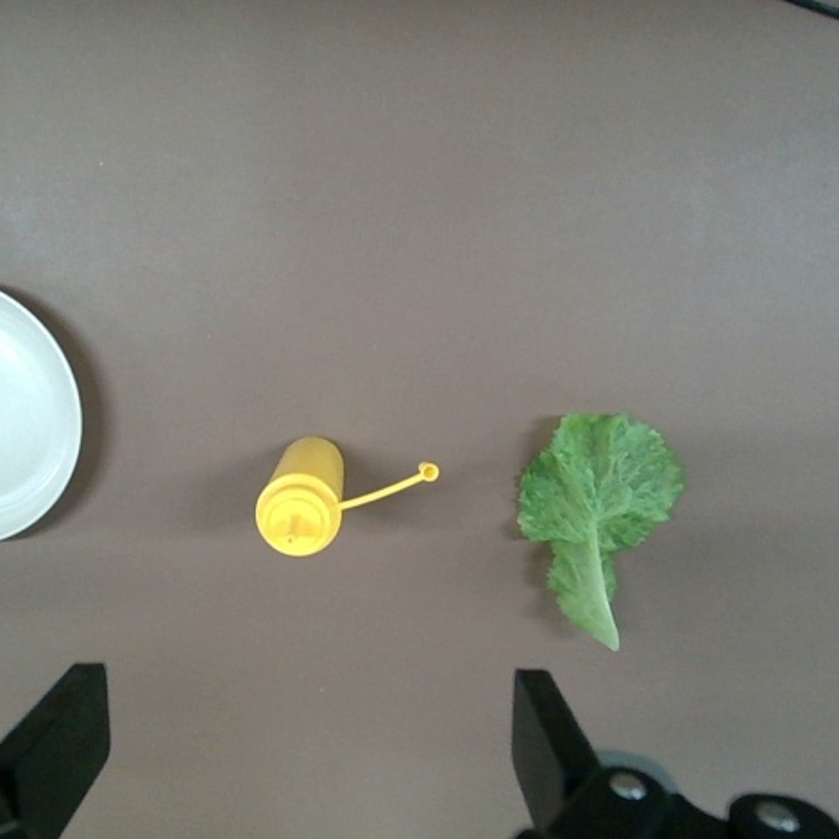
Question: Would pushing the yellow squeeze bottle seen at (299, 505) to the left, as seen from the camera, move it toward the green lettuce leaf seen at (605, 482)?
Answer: no

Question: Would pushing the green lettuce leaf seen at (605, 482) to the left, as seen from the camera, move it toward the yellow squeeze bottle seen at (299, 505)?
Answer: yes

